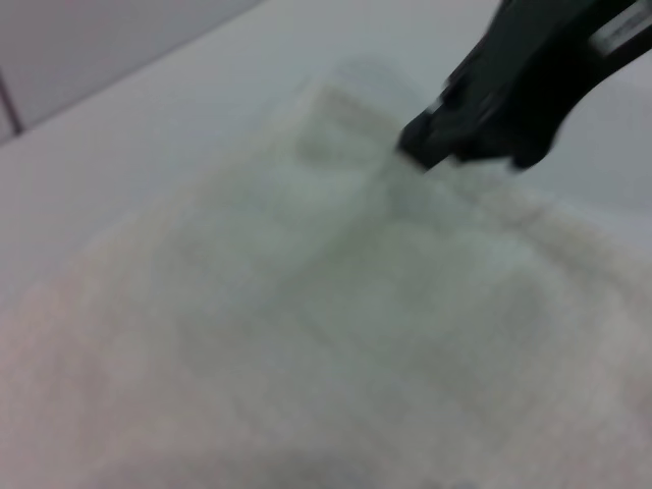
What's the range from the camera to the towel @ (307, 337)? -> 27.0 centimetres.
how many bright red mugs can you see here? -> none at all
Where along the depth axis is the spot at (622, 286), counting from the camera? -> 28.6 centimetres.
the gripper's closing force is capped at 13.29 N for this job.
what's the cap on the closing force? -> the closing force is capped at 13.29 N.
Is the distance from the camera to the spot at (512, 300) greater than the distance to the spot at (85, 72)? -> No.
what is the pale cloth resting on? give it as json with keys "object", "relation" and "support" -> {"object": "pale cloth", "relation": "on", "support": "white surface"}
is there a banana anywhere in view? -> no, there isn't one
